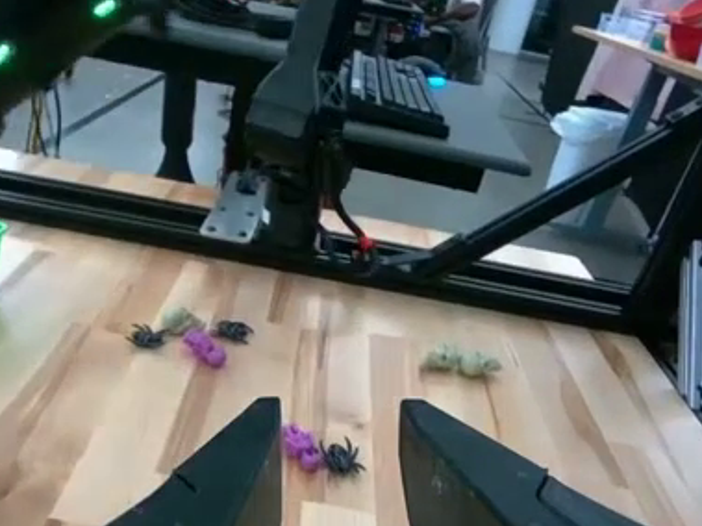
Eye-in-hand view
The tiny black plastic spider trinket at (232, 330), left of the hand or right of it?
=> left
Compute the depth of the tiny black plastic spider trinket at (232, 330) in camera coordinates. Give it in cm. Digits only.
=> 47.8
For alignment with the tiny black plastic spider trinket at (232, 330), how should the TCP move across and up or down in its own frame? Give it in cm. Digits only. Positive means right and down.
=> (-5.6, 11.6)
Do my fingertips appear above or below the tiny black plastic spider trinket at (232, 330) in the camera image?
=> below
